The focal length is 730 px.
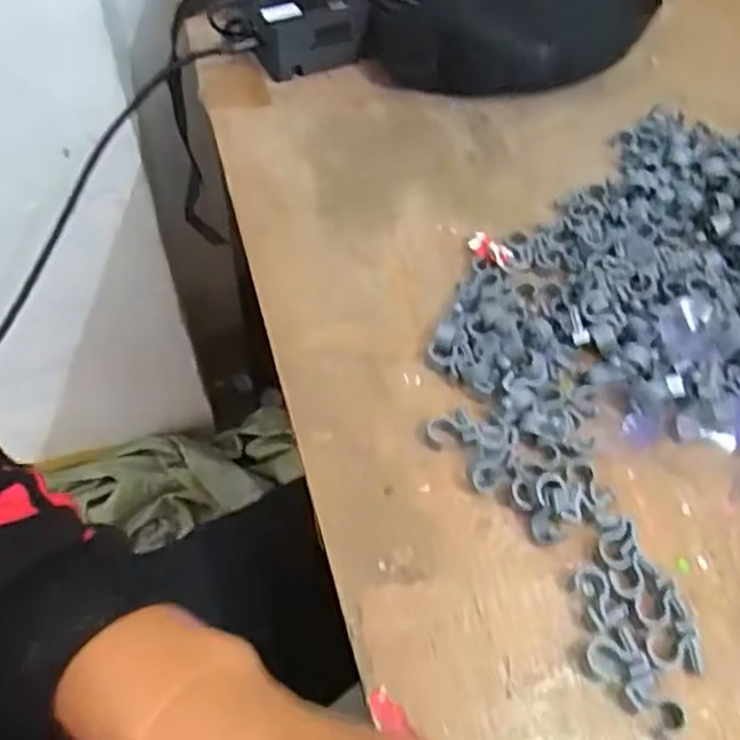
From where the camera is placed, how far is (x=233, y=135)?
18.98 inches

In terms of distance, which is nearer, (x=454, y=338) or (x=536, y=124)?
(x=454, y=338)

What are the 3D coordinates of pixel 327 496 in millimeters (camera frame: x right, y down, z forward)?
(-20, 59, 345)

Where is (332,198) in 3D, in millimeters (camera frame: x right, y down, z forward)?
(-23, -108, 455)

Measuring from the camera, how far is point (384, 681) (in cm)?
30.1

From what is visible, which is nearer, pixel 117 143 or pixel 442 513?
pixel 442 513

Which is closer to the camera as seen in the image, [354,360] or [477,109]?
[354,360]

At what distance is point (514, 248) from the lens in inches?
16.80

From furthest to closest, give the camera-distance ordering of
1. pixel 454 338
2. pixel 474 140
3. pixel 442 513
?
pixel 474 140
pixel 454 338
pixel 442 513

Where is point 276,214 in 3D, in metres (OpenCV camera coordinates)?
(-0.057, -0.095, 0.441)

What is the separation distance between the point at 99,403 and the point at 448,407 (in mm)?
678

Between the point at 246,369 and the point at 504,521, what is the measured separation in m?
0.941

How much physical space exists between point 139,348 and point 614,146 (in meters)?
0.584

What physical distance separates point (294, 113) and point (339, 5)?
81 millimetres

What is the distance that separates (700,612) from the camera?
32.3 cm

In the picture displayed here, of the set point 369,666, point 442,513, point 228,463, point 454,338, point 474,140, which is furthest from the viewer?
point 228,463

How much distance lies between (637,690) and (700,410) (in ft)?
0.463

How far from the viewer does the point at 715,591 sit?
1.079 ft

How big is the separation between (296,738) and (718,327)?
0.966 ft

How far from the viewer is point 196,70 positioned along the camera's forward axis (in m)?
0.500

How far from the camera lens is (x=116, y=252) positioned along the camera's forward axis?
2.360 feet

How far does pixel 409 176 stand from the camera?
469 mm

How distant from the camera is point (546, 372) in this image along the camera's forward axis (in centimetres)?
37.3
